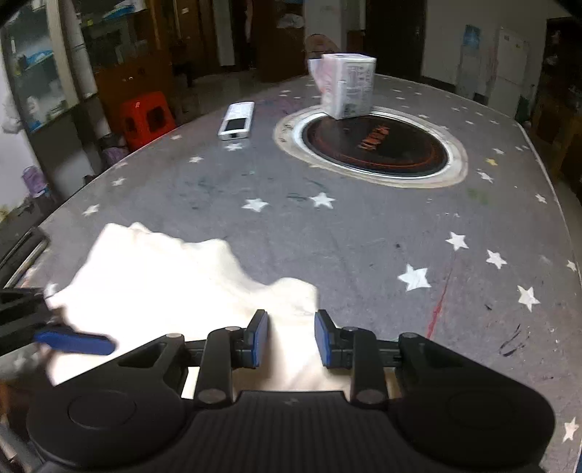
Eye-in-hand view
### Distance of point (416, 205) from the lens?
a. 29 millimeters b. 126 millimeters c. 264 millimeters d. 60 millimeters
c

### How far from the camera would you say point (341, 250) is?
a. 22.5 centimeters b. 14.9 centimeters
a

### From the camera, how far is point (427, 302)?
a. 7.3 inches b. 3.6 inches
a

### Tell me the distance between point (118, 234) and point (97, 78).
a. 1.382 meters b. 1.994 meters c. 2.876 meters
b

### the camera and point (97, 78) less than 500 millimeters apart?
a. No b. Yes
a

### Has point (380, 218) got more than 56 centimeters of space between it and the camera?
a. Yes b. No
b

